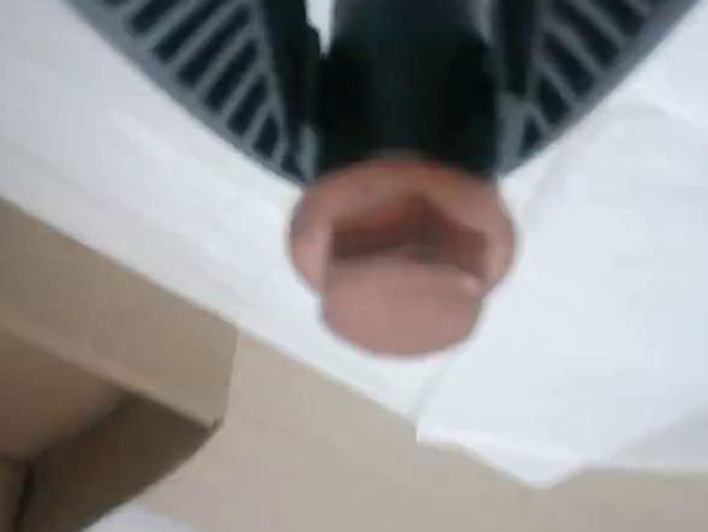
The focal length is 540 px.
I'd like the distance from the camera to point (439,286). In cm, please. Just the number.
11
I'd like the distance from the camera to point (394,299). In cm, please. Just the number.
11
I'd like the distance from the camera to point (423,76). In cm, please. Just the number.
14
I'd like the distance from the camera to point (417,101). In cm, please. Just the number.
13
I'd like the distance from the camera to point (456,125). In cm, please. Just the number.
13
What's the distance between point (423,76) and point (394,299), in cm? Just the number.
6
